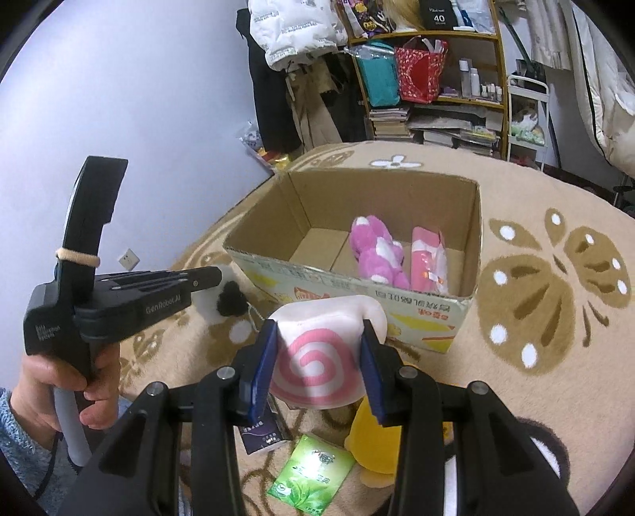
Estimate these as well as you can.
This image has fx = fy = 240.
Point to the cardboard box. 301,216
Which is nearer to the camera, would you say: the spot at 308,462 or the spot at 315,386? The spot at 315,386.
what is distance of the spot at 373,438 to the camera 15.5 centimeters.
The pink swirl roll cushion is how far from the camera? 11.5 centimeters.
